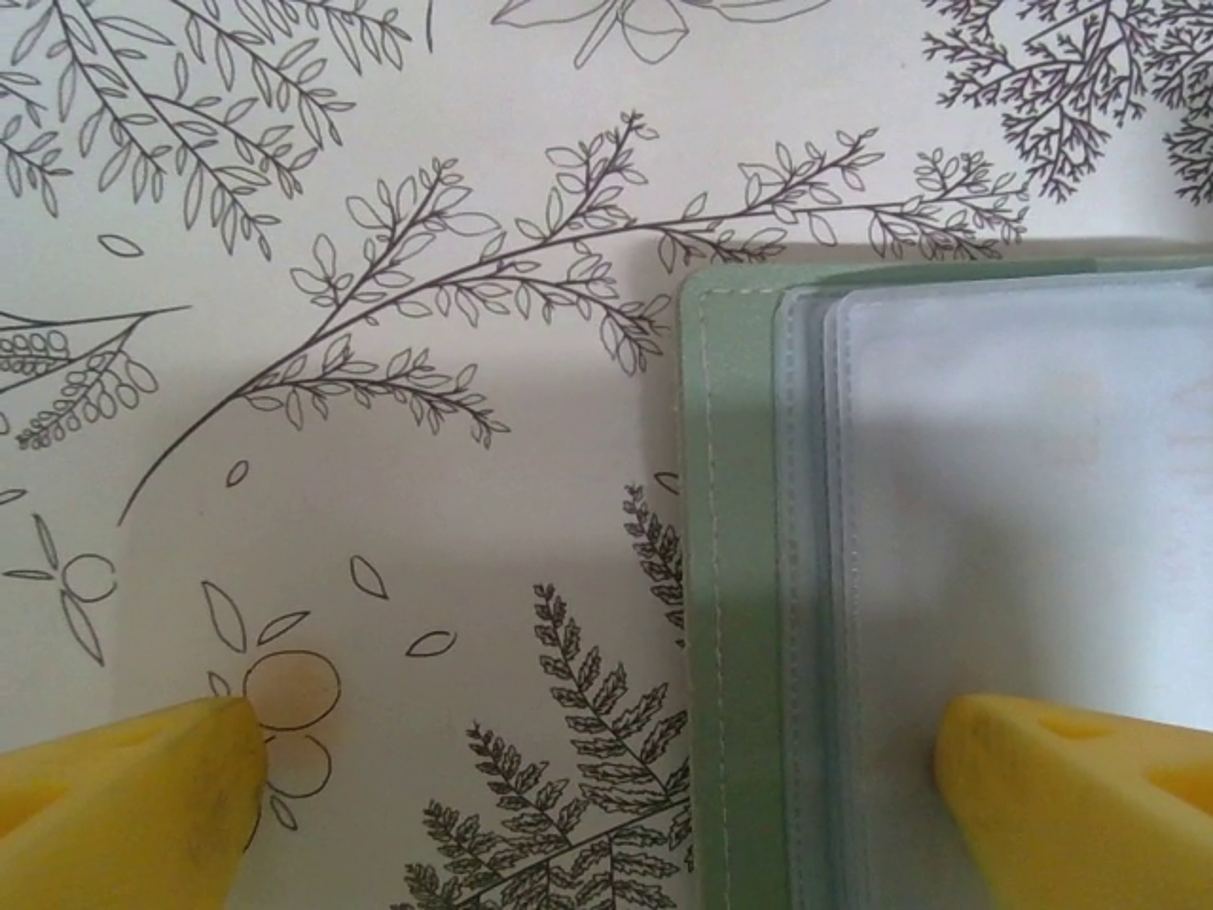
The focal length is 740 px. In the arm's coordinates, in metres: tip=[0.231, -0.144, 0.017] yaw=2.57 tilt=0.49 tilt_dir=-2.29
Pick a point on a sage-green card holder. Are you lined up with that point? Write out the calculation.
Sage-green card holder: pixel (950, 463)
Where the gripper would land: (623, 710)
Offset right in the image ≈ 0.045 m
Offset up in the image ≈ 0.034 m
Image right, in the arm's axes = (cos(yaw), sin(yaw)) = (cos(2.57), sin(2.57)) = (-0.841, 0.541)
Image up, in the arm's axes = (-sin(yaw), cos(yaw)) = (-0.541, -0.841)
Move = offset right × image right + offset up × image up = 0.045 × (-0.841, 0.541) + 0.034 × (-0.541, -0.841) = (-0.056, -0.004) m
New position = tip + move = (0.231, -0.144) + (-0.056, -0.004) = (0.175, -0.148) m
Length of the move = √((-0.056)² + (-0.004)²) = 0.056 m
Lined up (within 0.02 m)? 0.056 ≥ 0.02, so no
